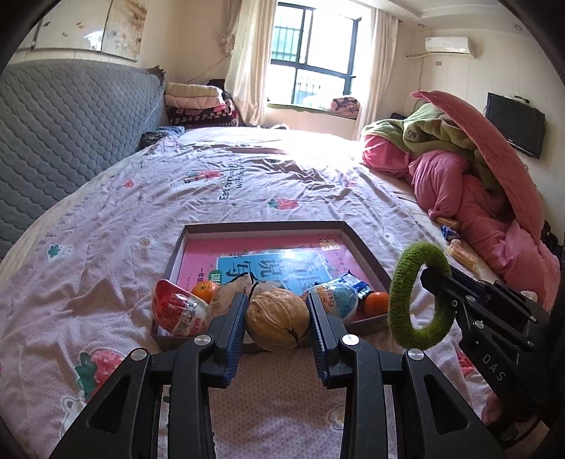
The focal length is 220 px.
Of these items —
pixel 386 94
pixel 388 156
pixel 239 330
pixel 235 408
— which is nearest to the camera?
pixel 239 330

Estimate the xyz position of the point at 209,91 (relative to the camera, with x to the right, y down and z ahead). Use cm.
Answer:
(-59.4, -128.0, 145.6)

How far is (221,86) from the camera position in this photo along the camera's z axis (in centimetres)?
206.2

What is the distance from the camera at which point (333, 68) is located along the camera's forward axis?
266.6cm

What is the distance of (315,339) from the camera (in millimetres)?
85

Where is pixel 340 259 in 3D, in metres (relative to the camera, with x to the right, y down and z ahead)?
(0.102, 0.029, 0.356)

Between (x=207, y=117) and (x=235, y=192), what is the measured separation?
4.915ft

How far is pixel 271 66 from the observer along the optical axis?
257.1 cm

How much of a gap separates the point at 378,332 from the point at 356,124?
123.59 inches

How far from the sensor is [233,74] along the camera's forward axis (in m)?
1.949

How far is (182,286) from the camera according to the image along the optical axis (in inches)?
11.04

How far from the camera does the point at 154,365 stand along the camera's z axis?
6.0 centimetres

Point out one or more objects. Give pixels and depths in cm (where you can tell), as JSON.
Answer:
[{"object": "red snack packet", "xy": [177, 311], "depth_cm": 18.5}, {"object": "pink booklet", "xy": [261, 254], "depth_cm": 35.5}, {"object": "window", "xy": [311, 60]}, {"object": "green ring", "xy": [420, 293]}, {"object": "quilted grey headboard", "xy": [71, 134]}, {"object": "bed", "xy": [247, 184], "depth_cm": 58.3}]

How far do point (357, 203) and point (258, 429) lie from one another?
553mm

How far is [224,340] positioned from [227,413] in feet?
0.493

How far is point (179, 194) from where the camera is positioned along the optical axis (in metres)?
0.498

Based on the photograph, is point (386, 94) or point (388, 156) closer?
point (388, 156)

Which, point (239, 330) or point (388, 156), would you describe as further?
point (388, 156)
